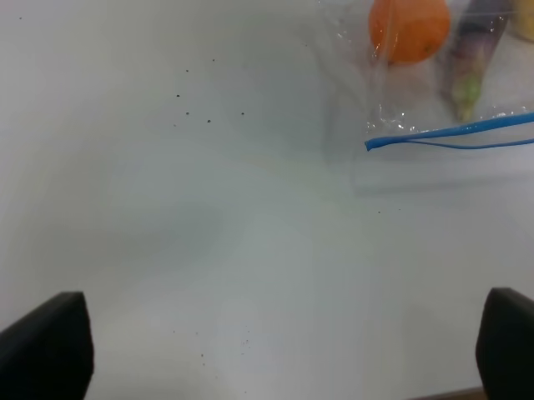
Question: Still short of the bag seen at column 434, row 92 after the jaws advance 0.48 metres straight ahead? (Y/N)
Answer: N

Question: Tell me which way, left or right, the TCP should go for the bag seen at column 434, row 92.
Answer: Confirmed: right.

